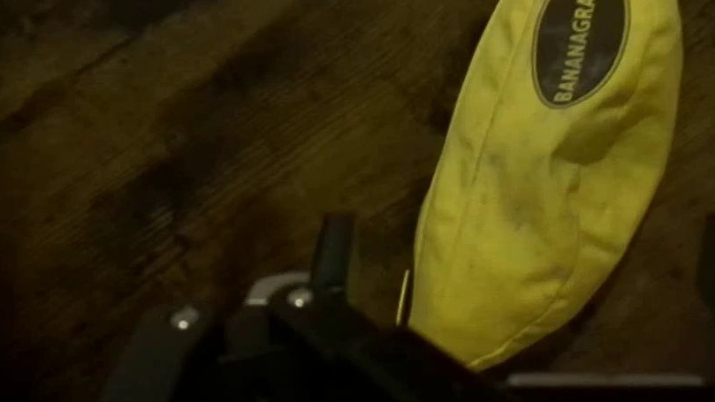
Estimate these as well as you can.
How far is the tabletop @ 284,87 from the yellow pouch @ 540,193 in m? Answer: 0.113 m.
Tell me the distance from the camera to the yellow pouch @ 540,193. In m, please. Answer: 0.225 m.
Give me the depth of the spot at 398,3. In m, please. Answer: 0.262 m.
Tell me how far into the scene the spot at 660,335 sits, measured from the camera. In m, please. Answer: 0.290 m.
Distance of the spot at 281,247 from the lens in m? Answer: 0.283 m.
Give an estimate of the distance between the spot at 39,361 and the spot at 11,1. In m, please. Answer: 0.150 m.
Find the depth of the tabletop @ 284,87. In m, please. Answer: 0.269 m.
